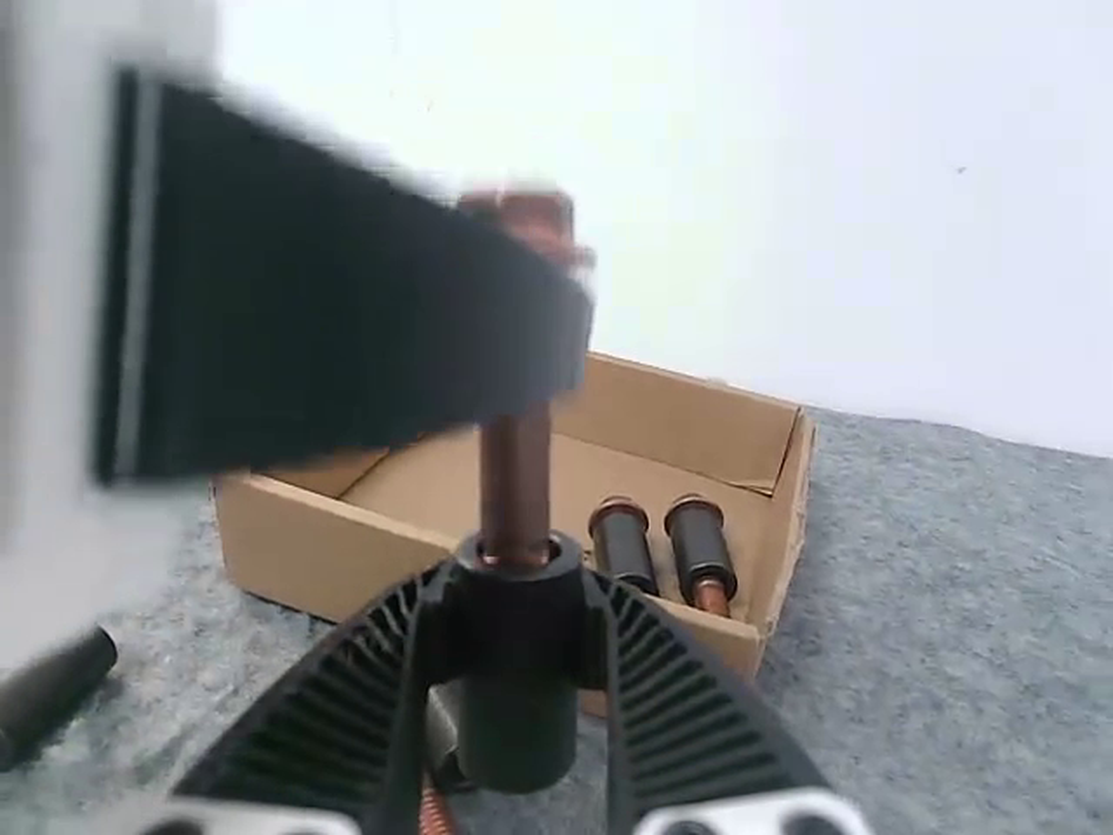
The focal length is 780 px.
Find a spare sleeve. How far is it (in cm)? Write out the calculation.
Position in the image: (51, 688)
Endpoints: (23, 668), (69, 718)
Span in the image = √((69 - 23)² + (718 - 668)²) = 68 px
Real span ≈ 1.6 cm
Depth = focal length × real span / span in the image = 780 × 1.6 / 68 = 18.4 cm
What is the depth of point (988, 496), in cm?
34.6
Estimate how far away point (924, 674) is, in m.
0.238
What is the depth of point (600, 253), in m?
0.413
